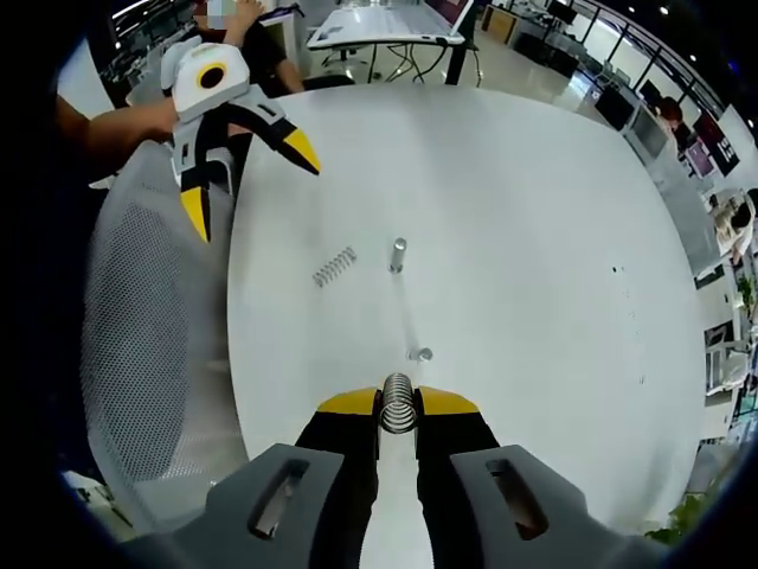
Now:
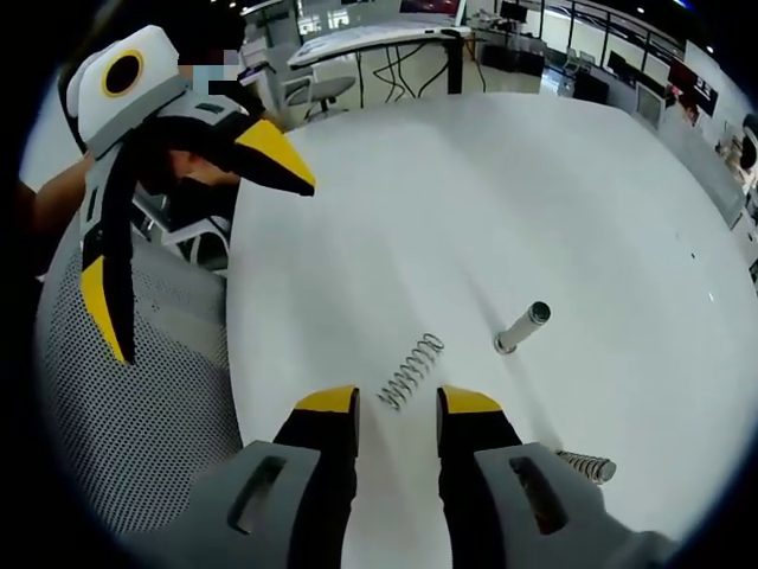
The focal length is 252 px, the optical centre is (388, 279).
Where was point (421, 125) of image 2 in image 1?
[405, 110]
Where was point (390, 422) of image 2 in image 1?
[319, 298]
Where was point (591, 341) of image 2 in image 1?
[466, 290]
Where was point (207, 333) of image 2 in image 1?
[219, 234]
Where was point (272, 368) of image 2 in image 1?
[259, 258]
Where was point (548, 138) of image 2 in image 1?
[512, 142]
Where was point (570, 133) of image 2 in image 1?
[538, 142]
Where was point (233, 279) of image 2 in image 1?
[243, 201]
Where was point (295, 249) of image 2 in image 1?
[288, 188]
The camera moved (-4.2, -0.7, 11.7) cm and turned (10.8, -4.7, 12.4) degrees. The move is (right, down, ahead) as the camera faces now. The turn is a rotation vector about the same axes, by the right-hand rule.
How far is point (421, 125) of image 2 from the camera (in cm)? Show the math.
In image 1: (405, 110)
Lens distortion: too large to triangulate
Depth ≈ 31.8 cm
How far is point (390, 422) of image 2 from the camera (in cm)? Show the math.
In image 1: (319, 298)
Lens distortion: too large to triangulate
Depth ≈ 13.8 cm
